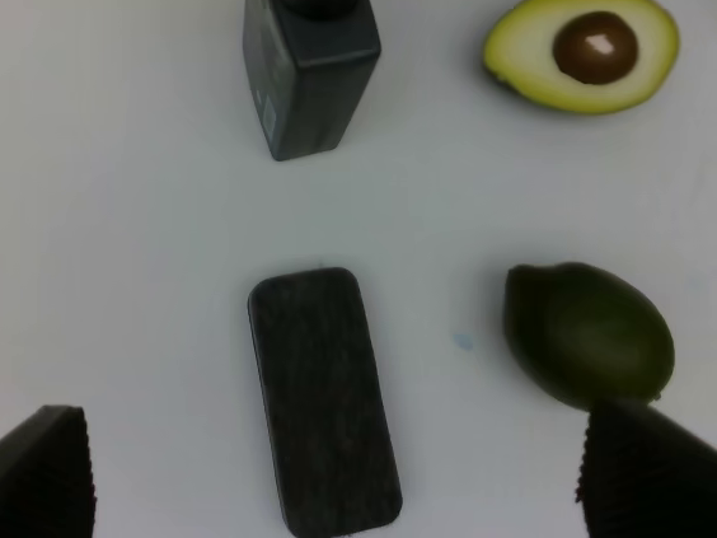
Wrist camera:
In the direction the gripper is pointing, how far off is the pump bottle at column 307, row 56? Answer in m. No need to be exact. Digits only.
0.17
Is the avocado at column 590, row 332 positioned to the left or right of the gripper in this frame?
right
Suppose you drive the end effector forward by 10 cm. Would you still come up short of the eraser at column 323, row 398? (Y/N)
Y
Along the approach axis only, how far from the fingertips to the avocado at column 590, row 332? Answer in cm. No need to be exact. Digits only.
18
